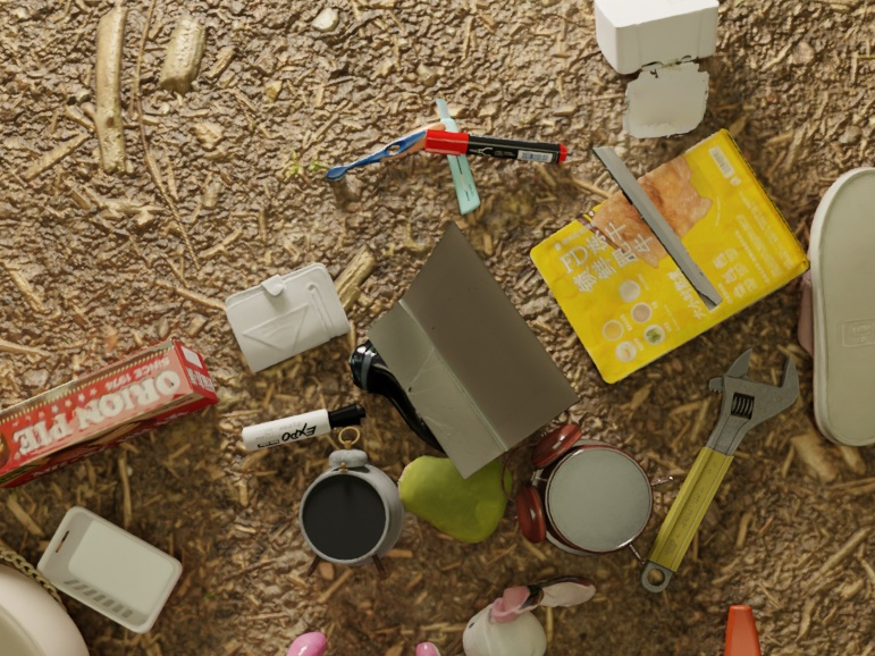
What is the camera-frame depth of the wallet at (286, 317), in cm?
106.7
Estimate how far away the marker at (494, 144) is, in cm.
107.1
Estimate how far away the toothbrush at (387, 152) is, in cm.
108.5
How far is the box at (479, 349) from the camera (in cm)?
88.6
